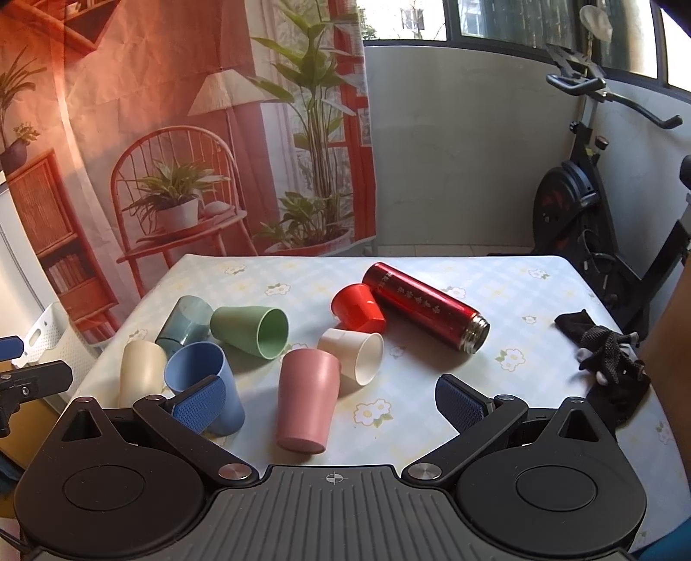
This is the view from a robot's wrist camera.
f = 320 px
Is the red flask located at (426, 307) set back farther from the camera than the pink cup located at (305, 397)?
yes
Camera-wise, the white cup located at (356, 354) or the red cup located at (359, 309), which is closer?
white cup
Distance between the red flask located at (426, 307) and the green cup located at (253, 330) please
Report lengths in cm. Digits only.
23.0
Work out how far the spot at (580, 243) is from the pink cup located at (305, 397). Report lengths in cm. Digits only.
83.3
